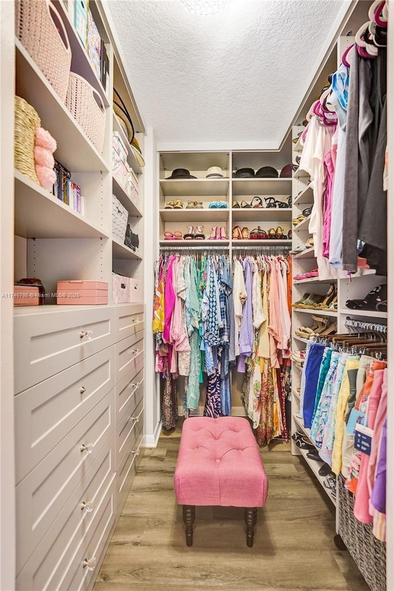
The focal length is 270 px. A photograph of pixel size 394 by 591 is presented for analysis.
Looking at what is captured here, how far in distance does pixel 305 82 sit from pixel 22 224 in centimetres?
185

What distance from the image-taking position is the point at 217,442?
1.52 meters

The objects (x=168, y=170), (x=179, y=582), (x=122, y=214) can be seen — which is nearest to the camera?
(x=179, y=582)

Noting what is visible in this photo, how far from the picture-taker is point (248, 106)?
1.91 m

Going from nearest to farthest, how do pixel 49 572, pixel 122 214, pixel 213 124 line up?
1. pixel 49 572
2. pixel 122 214
3. pixel 213 124

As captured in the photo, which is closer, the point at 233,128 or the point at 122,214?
the point at 122,214

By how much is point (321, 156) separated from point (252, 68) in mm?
817

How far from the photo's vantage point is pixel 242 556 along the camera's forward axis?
1.26m

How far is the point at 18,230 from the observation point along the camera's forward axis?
3.83 feet

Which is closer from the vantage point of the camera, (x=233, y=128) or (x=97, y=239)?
(x=97, y=239)

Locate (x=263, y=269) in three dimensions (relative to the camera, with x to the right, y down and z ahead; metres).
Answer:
(0.55, -0.22, 2.26)

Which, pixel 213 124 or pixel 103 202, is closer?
pixel 103 202

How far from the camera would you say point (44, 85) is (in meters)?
0.83

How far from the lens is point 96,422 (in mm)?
1128

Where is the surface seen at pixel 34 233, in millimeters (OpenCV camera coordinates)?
(-746, -285, 1246)

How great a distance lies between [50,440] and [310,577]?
4.17 ft

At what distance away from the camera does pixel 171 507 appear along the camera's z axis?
1556 millimetres

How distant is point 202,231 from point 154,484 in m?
2.02

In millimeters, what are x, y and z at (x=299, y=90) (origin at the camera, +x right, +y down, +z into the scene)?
(670, -1345, 1779)

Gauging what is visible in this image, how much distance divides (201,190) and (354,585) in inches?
107

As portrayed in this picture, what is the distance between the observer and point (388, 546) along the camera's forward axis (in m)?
0.71

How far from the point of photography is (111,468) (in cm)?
132

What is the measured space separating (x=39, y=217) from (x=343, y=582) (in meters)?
1.95
